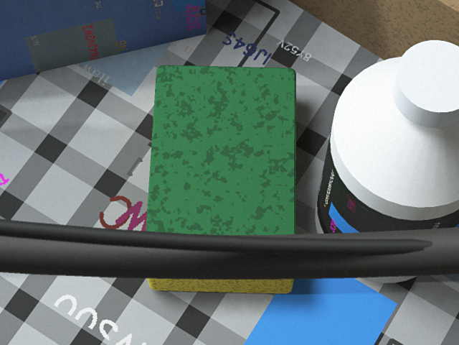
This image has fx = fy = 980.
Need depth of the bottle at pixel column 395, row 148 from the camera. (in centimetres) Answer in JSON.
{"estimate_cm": 37.9}
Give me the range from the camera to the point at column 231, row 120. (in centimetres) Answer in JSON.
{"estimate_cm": 48.2}
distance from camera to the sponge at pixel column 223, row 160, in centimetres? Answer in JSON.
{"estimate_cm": 47.3}
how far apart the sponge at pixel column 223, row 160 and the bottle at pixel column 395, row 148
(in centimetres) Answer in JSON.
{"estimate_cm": 11.5}
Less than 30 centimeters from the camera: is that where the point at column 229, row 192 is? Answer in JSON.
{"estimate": false}
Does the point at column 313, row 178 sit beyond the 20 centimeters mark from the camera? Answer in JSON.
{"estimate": true}
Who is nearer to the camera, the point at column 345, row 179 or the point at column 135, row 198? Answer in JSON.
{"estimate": "point at column 345, row 179"}
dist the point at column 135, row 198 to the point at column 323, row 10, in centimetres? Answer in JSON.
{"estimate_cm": 14.4}
